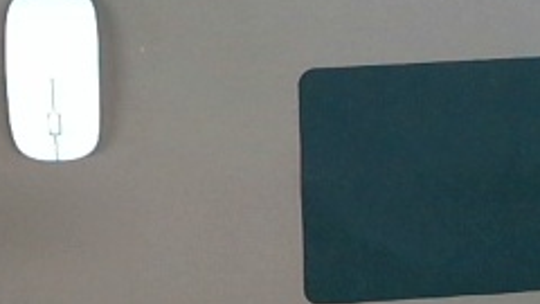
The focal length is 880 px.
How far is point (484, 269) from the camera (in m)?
0.592
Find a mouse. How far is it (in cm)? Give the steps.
Pixel: (52, 41)
Edges: (5, 73), (100, 73)
Span in pixels = 100 − 5 = 95 px
Actual span ≈ 5.9 cm
Distance = focal length × actual span ÷ span in pixels = 880 × 5.9 ÷ 95 = 54.7 cm
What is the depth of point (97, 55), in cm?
55.2
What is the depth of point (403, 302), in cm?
59.3
